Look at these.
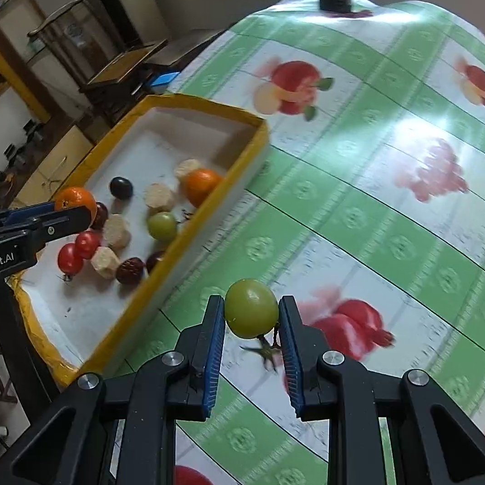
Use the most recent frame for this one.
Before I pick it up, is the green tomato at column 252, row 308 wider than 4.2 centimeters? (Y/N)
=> N
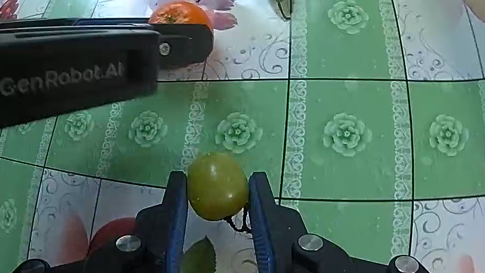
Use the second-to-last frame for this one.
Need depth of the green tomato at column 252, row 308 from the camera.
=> From where the picture was taken, the green tomato at column 252, row 308 is about 10.9 centimeters away.
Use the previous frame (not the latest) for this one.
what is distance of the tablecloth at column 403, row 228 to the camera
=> Measured from the camera, the tablecloth at column 403, row 228 is 21.0 centimeters away.
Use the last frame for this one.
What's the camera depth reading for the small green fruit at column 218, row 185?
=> The camera is separated from the small green fruit at column 218, row 185 by 11.0 centimeters.
